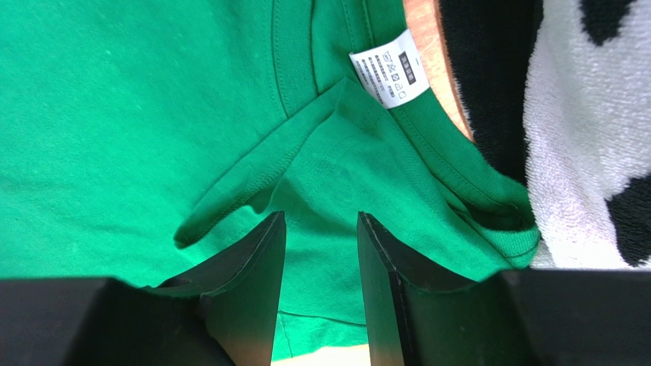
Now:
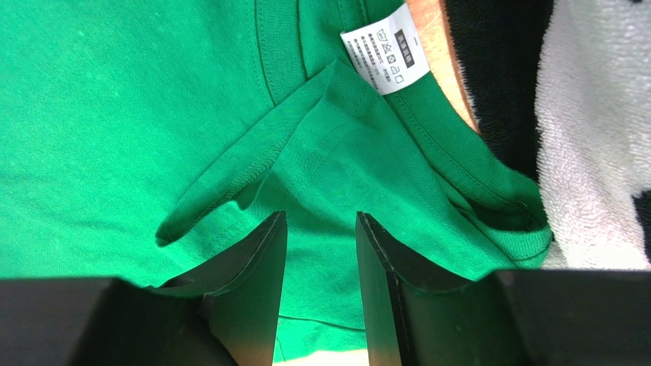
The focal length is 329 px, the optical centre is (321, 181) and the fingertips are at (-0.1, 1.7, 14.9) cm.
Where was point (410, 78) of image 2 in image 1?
[412, 94]
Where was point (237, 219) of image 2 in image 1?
[251, 223]
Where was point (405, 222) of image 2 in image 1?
[406, 223]
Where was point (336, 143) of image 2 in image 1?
[344, 152]
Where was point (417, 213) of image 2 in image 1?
[418, 215]
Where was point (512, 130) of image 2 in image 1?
[503, 140]
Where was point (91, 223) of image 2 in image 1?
[108, 228]
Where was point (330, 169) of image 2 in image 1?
[338, 175]
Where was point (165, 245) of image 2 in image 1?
[184, 247]
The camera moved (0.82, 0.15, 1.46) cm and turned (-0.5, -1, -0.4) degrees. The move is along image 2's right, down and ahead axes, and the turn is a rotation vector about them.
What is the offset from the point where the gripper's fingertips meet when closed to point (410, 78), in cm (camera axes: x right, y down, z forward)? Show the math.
Same point in image 1: (412, 94)
Lens distortion: small
Without the rotation = (412, 94) rotated by (0.5, 1, 0.4) degrees = (419, 91)
Shift in y = 91 - 78 = 13 px
Pixels from centre = 91 - 181 = -90 px
Depth = (focal length * move down - pixels from centre * move ahead) / shift = (329 * 0.15 - (-90) * 1.46) / 13 = (49.35 - (-131.4)) / 13 = 180.75 / 13 = 13.9 cm
Right of the camera = (x - centre x) * depth / focal length = (410 - 321) * 13.9 / 329 = 3.8 cm
Down from the camera = (y - centre y) * depth / focal length = (78 - 181) * 13.9 / 329 = -4.4 cm
Offset = (right, down, depth) - fingertips = (3.8, -4.4, 13.9) - (-0.1, 1.7, 14.9) = (3.9, -6.1, -1.0) cm
Would closing now pinch that exact spot? no
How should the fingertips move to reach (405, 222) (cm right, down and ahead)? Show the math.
Same point in image 1: (406, 223)
Lens distortion: small
Without the rotation = (406, 223) rotated by (0.5, 1, 0.4) degrees = (412, 221)
Shift in x = 412 - 405 = 7 px, too small to triangulate
Depth by eye ~ 17.8 cm
Right of the camera = (x - centre x) * depth / focal length = (405 - 321) * 17.8 / 329 = 4.5 cm
Down from the camera = (y - centre y) * depth / focal length = (222 - 181) * 17.8 / 329 = 2.2 cm
Offset = (right, down, depth) - fingertips = (4.5, 2.2, 17.8) - (-0.1, 1.7, 14.9) = (4.6, 0.5, 2.9) cm
Would closing now pinch that exact spot? no
